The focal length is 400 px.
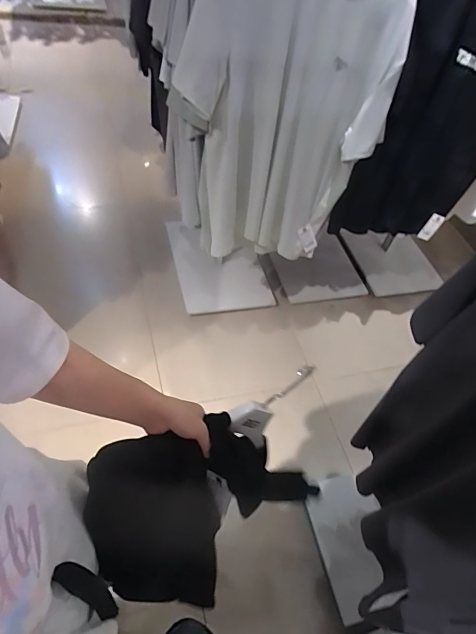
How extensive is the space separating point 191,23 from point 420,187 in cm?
74.8

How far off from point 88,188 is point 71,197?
110 mm

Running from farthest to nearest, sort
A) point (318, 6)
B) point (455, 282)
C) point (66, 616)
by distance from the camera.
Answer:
1. point (318, 6)
2. point (455, 282)
3. point (66, 616)

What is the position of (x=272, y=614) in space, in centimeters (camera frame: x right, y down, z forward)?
(9.9, 84.9, 103.4)

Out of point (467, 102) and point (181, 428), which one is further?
point (467, 102)

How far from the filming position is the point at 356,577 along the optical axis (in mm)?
1103

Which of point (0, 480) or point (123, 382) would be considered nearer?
point (0, 480)

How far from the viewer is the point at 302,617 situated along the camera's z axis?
40.84 inches

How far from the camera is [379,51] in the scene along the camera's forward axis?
884 mm

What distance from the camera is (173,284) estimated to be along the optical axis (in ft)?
6.030

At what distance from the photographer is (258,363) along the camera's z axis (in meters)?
1.621

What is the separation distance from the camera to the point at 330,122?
39.88 inches

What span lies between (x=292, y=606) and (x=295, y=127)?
1.301 m

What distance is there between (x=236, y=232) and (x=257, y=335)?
0.602m

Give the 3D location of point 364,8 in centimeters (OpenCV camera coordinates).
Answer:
(24.0, -57.4, 81.9)

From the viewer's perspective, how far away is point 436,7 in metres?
0.867

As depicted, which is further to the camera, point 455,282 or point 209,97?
point 209,97

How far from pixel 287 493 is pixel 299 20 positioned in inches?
36.45

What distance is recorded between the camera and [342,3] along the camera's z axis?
0.811 m

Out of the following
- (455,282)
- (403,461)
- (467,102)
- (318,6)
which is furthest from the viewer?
(467,102)

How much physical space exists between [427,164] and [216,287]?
3.083 ft

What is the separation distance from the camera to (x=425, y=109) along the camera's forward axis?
39.48 inches

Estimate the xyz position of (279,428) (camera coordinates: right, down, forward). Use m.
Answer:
(0.153, 0.420, 1.417)
